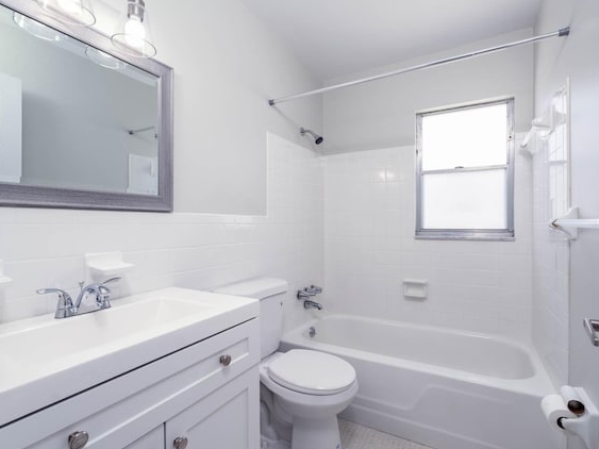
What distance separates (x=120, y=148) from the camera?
134cm

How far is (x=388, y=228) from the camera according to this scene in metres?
2.66

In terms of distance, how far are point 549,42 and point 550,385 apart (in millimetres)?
1899

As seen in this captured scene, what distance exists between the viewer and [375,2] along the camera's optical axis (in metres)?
1.93

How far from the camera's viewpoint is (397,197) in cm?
263

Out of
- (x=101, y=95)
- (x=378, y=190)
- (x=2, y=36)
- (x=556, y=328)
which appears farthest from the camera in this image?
(x=378, y=190)

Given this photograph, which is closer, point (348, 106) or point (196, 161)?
point (196, 161)

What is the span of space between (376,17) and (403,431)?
2.65 meters

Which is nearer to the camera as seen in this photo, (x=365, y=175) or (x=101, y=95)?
(x=101, y=95)

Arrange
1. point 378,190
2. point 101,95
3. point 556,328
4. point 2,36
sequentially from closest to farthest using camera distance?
point 2,36, point 101,95, point 556,328, point 378,190

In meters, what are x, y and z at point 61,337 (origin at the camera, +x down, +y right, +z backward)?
(0.37, -0.77, -1.03)

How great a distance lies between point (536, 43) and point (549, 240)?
1.42 metres

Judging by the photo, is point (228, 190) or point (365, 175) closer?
point (228, 190)

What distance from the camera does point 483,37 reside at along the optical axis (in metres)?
2.29

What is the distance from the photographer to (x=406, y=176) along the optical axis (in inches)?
102

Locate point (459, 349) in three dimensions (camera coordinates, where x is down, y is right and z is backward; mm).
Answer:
(959, 1229, -2330)

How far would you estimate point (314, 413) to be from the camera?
59.5 inches

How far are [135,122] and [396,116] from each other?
6.81 ft

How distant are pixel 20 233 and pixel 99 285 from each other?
289mm

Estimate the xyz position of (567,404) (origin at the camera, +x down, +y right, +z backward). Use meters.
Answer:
(0.66, 0.99, -1.10)

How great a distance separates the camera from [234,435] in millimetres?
1119

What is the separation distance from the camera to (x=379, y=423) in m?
1.90

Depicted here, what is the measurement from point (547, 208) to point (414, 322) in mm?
1299
